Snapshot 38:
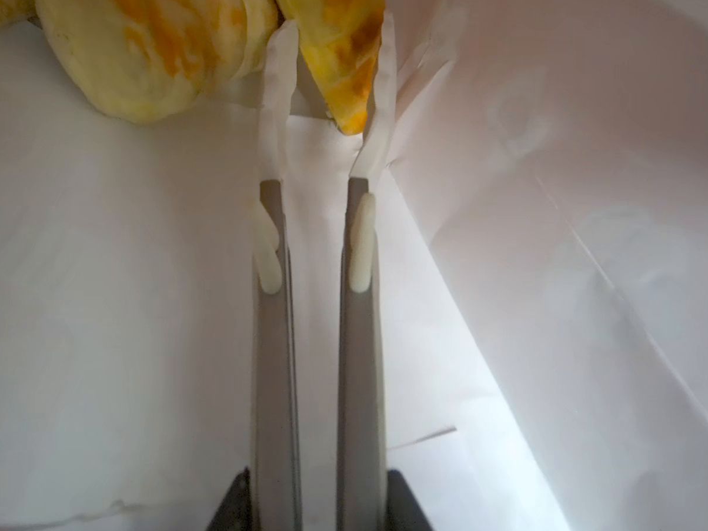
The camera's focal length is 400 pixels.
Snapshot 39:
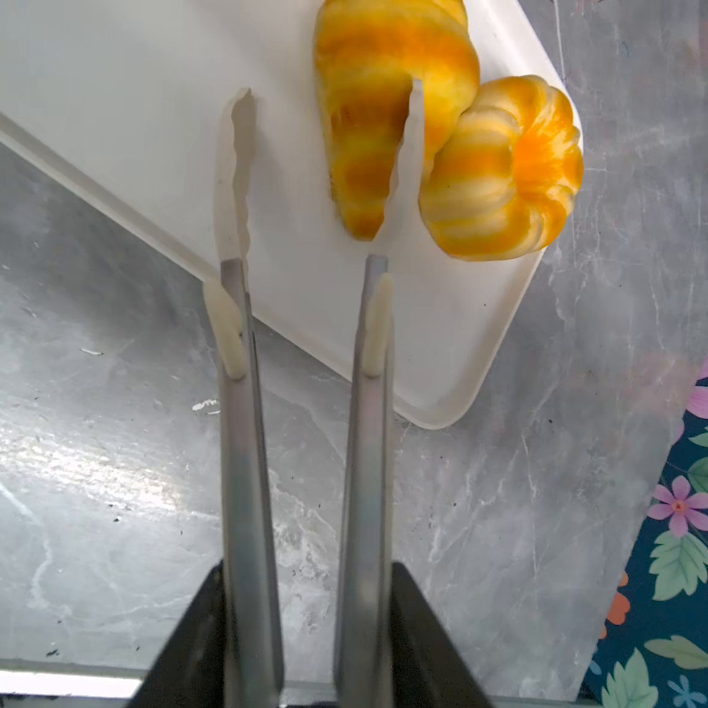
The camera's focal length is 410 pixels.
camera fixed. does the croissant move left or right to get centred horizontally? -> Left
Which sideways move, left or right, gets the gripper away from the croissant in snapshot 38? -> Right
